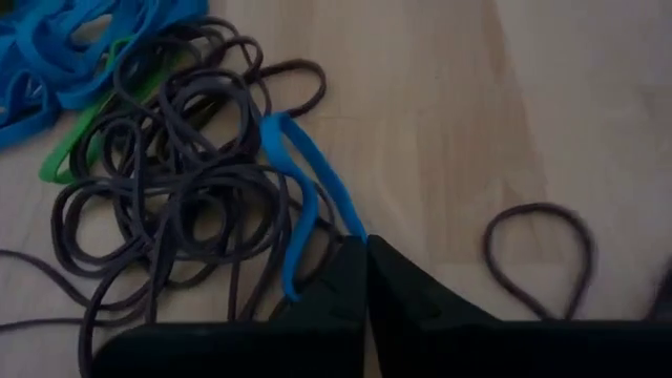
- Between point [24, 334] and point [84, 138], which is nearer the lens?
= point [24, 334]
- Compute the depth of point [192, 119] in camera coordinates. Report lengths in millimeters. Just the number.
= 134
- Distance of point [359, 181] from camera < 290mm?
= Yep.
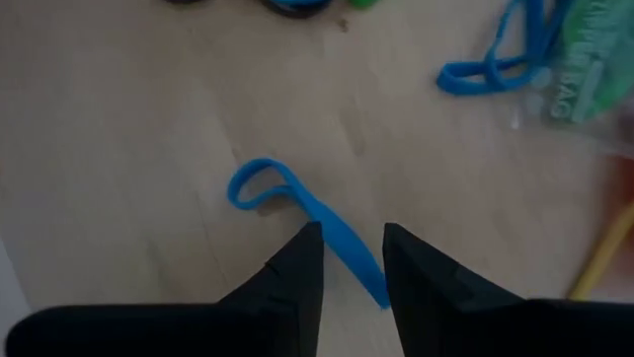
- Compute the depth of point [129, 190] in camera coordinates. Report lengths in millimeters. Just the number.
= 120
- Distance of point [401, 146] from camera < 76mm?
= Nope.
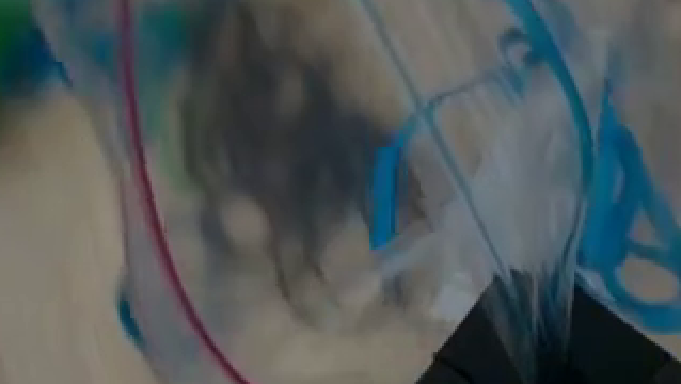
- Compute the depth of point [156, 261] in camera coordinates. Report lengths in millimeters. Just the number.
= 319
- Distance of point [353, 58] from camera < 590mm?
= Yep.
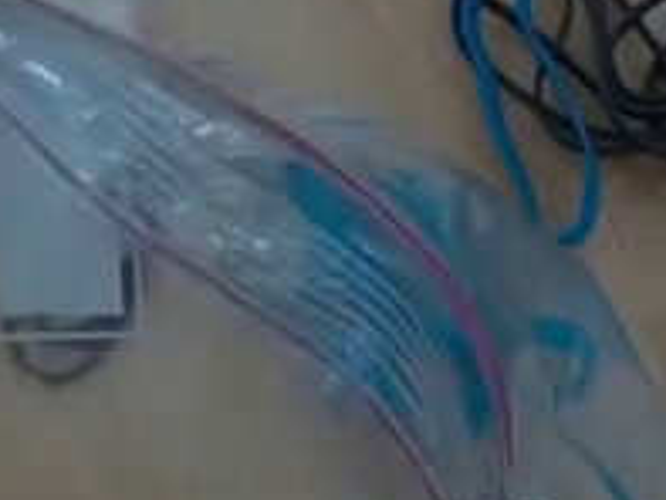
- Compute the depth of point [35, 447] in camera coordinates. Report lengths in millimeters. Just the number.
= 256
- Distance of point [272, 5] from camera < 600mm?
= Yep.
